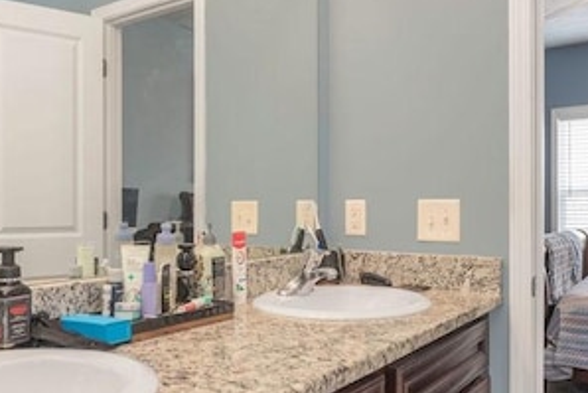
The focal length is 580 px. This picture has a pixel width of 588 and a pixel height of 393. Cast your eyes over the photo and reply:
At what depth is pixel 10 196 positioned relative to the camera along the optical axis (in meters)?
1.09

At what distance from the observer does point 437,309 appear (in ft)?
4.83

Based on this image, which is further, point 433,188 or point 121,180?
point 433,188

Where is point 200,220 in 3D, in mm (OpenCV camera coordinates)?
(-259, 66, 1571)

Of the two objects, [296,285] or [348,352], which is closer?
[348,352]

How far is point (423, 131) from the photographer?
1818 millimetres

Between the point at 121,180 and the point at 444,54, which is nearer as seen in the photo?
the point at 121,180

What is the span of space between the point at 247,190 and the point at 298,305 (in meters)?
0.39

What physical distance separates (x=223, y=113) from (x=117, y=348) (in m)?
0.85

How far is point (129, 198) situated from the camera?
1340 millimetres

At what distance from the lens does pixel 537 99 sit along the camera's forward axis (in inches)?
66.3

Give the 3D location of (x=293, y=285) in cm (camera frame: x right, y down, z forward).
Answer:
(-1, 25, 162)

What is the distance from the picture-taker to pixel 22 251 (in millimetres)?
1102

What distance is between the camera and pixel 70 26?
1225 mm

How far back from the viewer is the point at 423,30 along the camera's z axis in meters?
1.82

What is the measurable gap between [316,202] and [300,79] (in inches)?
16.0

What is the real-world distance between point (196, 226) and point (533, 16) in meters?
1.08

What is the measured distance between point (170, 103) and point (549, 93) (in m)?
5.07

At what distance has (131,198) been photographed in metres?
1.35

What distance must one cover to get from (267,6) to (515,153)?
34.0 inches

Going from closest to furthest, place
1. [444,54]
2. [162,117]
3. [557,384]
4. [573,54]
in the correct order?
[162,117] < [444,54] < [557,384] < [573,54]

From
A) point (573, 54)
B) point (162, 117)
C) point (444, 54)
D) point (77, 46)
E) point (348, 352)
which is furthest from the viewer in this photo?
point (573, 54)

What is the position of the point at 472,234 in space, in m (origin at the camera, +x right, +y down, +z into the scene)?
(0.51, 0.11, 1.73)
